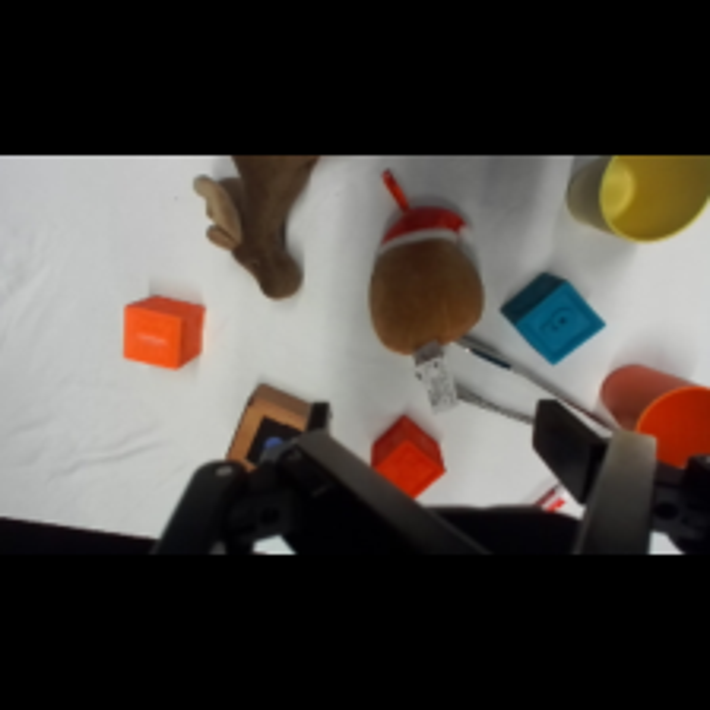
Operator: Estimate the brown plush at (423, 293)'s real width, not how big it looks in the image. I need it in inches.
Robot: 3.6 in
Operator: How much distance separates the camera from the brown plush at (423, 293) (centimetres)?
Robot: 31.0 cm
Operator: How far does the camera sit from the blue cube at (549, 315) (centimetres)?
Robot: 33.6 cm
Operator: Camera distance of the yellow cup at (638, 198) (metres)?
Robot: 0.336 m
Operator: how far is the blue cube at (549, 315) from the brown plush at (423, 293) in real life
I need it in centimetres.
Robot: 12.0 cm
